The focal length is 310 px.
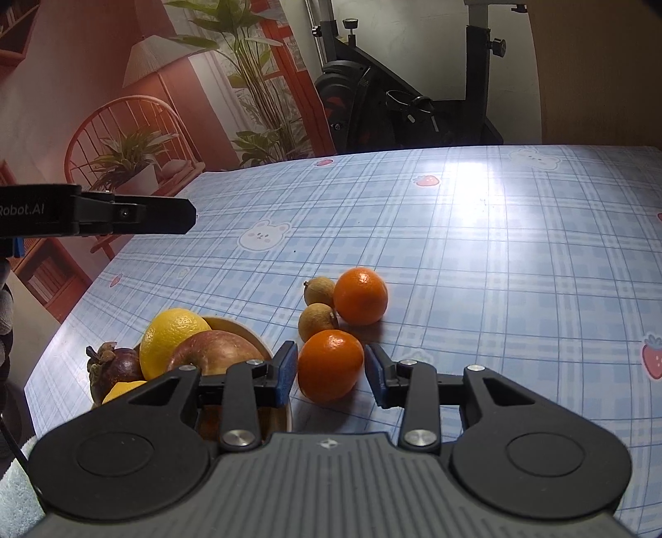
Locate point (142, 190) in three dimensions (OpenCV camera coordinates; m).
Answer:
(-0.572, -0.257, 0.797)

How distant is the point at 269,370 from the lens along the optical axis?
10.1 cm

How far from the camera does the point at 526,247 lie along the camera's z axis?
0.652 ft

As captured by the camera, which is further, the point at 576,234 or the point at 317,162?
the point at 317,162

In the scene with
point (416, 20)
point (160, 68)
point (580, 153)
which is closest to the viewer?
point (580, 153)

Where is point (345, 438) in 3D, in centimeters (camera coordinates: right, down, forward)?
(0.3, 3.4, 5.8)

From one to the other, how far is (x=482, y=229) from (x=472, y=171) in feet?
0.339

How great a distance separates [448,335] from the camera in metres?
0.177

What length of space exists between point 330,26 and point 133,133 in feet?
2.468

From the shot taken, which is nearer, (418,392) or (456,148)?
(418,392)

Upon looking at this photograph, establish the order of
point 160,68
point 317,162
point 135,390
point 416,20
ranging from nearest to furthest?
point 135,390 < point 317,162 < point 160,68 < point 416,20

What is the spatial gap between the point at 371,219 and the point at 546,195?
0.570ft

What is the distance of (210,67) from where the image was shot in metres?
0.756

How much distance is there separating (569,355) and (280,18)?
1.180m

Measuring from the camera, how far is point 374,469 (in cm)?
4.9

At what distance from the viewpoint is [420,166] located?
0.335 meters

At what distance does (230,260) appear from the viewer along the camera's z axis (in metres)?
0.320

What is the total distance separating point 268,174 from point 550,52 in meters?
0.482

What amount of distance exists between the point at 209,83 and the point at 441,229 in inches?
35.65

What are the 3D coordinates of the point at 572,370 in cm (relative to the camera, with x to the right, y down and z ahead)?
(13.5, 5.3, 12.7)

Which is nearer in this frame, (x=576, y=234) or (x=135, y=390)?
(x=135, y=390)

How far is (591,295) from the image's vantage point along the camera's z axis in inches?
5.90

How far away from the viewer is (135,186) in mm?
777
